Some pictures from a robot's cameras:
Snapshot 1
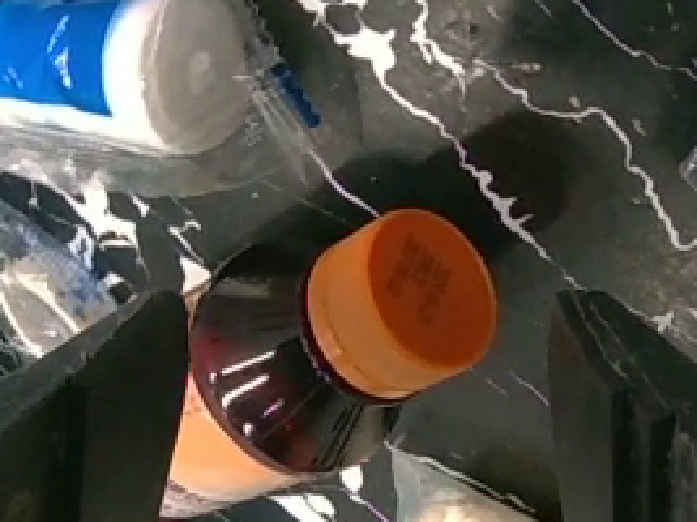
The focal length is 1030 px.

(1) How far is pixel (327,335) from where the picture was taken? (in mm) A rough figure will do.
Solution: 167 mm
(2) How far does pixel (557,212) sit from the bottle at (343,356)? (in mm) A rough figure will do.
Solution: 44 mm
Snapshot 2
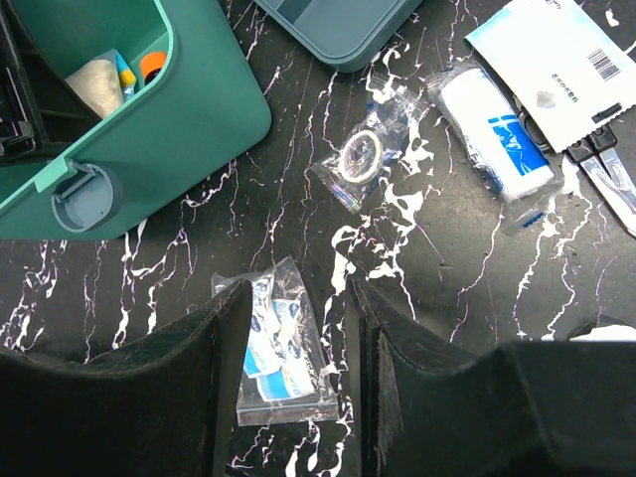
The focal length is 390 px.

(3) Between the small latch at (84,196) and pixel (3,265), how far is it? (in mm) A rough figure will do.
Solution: 284 mm
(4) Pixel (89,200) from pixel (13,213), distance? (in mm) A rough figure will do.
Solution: 53 mm
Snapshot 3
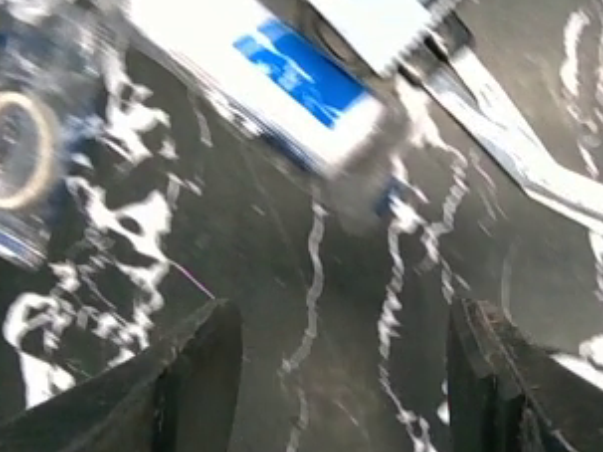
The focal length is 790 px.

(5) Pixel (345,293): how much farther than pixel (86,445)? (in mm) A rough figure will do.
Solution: 185 mm
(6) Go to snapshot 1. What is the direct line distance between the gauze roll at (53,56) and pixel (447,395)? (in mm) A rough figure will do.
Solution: 102 mm
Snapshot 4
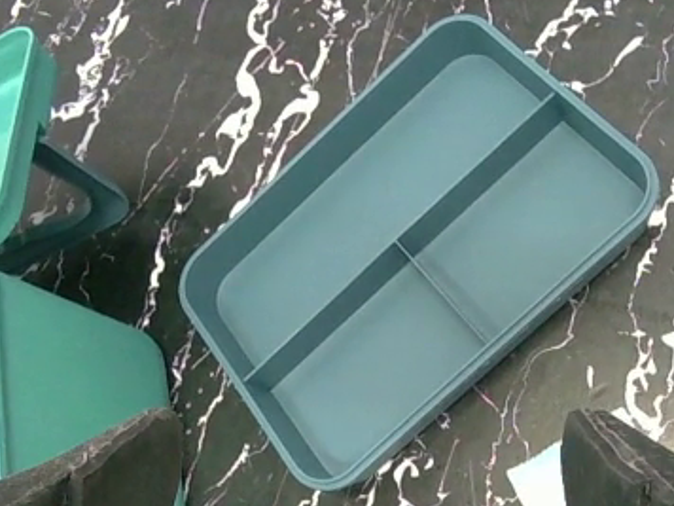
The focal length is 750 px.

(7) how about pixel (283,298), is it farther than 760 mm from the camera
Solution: no
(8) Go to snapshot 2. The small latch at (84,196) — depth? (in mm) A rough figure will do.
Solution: 237 mm
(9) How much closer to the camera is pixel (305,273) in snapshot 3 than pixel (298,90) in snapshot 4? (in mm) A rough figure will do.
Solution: 192 mm
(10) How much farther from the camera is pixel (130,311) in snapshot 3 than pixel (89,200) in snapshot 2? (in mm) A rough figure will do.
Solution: 38 mm
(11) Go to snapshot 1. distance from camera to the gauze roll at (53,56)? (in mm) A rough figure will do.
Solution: 179 mm
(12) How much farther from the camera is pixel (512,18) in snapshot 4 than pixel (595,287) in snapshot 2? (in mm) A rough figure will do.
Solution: 177 mm
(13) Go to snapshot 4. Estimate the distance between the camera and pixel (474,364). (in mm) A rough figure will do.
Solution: 321 mm
